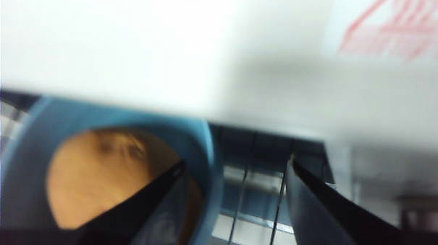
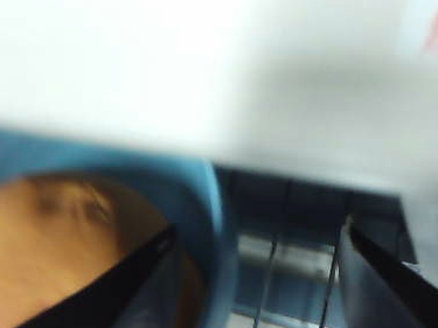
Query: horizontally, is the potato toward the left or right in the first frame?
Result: left
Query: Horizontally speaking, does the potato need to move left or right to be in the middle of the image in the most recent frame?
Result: right
